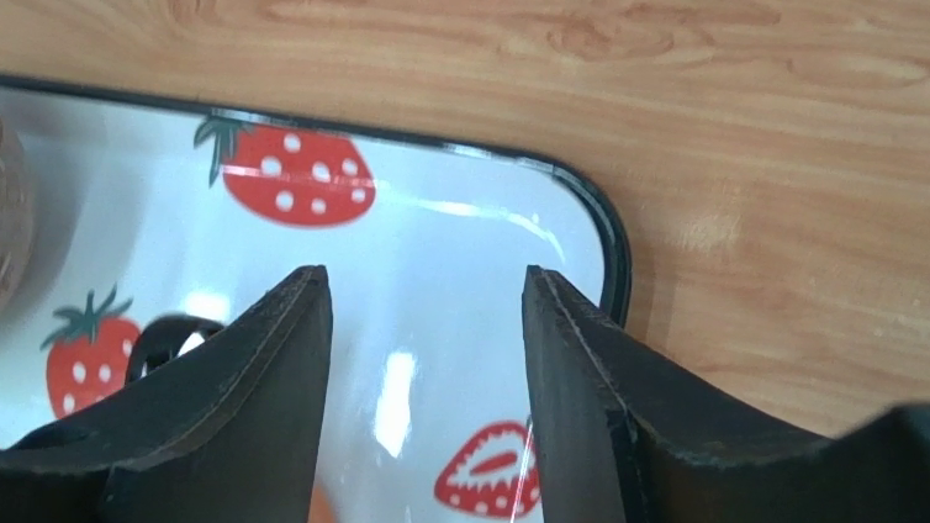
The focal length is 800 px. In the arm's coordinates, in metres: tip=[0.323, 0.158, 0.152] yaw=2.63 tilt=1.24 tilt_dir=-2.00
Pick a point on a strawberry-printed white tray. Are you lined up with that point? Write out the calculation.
Strawberry-printed white tray: at (197, 197)
Going straight down, the gripper lands at: (528, 379)
Gap right in the picture: about -0.130 m
Gap up in the picture: about 0.077 m
Picture right, in the arm's axes = (cos(yaw), sin(yaw)) = (cos(2.63), sin(2.63)) = (-0.872, 0.490)
Picture up, in the arm's axes = (-sin(yaw), cos(yaw)) = (-0.490, -0.872)
Move = gap right * picture right + gap up * picture up = -0.130 * (-0.872, 0.490) + 0.077 * (-0.490, -0.872) = (0.076, -0.131) m
New position = tip + move = (0.323, 0.158) + (0.076, -0.131) = (0.399, 0.027) m
Length of the move = sqrt(0.076^2 + (-0.131)^2) = 0.151 m
Lined up (within 0.02 m)? 0.151 >= 0.02, so no
